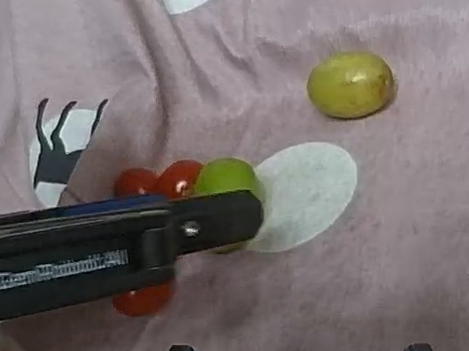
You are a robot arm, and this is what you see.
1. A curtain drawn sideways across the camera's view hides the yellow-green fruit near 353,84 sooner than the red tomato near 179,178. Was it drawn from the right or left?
right
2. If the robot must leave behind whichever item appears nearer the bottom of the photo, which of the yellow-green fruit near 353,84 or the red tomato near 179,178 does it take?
the yellow-green fruit
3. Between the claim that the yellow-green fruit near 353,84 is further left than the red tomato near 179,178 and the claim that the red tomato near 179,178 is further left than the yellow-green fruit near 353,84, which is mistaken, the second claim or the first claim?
the first claim
